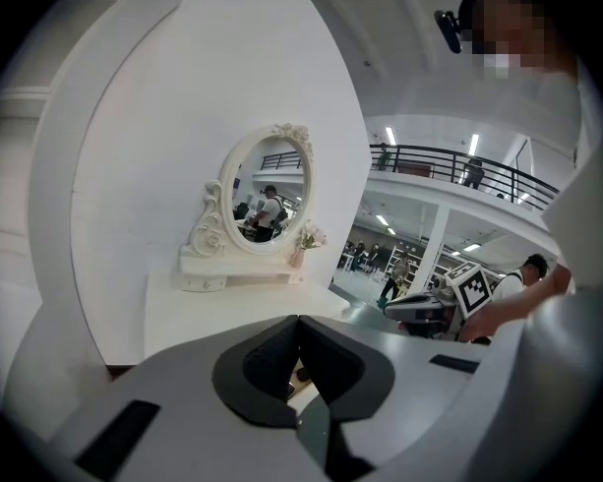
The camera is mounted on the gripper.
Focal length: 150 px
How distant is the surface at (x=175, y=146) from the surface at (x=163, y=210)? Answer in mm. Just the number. 235
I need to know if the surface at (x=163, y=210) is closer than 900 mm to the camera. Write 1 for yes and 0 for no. 1
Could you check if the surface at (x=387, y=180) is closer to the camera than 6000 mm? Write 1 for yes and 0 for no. 1
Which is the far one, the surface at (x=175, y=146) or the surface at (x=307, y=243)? surface at (x=307, y=243)
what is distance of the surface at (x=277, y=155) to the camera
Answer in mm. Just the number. 671
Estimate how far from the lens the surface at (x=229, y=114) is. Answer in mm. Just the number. 452
